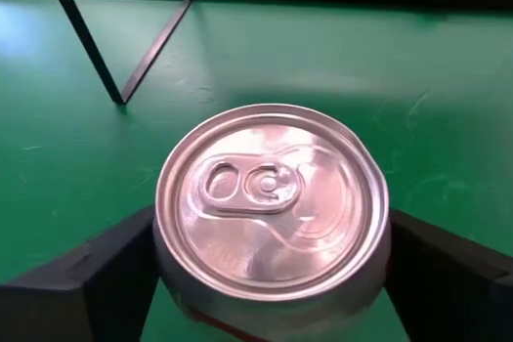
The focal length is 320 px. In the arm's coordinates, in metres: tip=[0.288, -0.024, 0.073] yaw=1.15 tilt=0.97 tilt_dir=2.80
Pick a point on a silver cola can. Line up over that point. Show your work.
Silver cola can: at (272, 229)
Going straight down, the gripper lands at: (275, 219)
Error right in the image: about -0.001 m
Error up in the image: about -0.017 m
Image right, in the arm's axes = (cos(yaw), sin(yaw)) = (cos(1.15), sin(1.15)) = (0.408, 0.913)
Image up, in the arm's axes = (-sin(yaw), cos(yaw)) = (-0.913, 0.408)
Move = error right * image right + error up * image up = -0.001 * (0.408, 0.913) + (-0.017) * (-0.913, 0.408) = (0.015, -0.008) m
Goal = tip + move = (0.288, -0.024) + (0.015, -0.008) = (0.303, -0.032) m
Length of the move = sqrt(0.015^2 + (-0.008)^2) = 0.017 m
Already lined up (within 0.02 m)? 0.017 < 0.02, so yes
